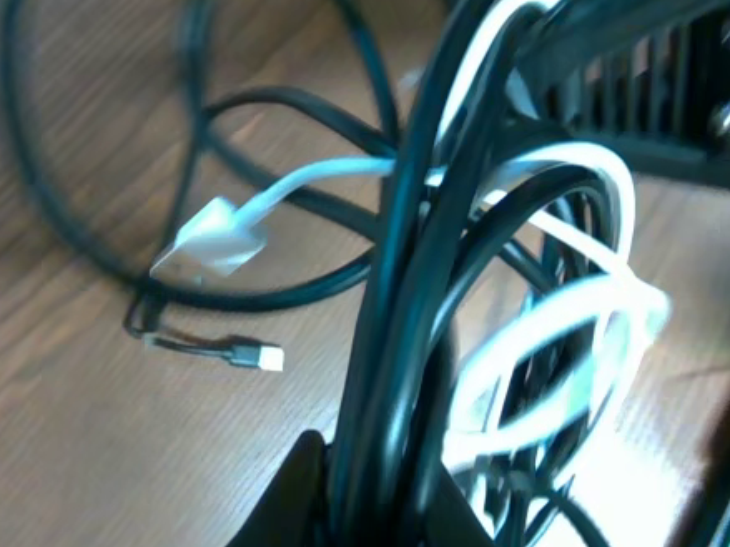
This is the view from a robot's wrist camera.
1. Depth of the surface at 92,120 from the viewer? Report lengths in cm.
32.0 cm
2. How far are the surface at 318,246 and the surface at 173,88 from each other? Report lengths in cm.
13.2 cm
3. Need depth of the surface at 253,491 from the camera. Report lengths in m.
0.310 m
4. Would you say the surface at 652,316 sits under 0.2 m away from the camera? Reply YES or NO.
NO
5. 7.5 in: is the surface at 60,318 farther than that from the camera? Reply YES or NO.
YES
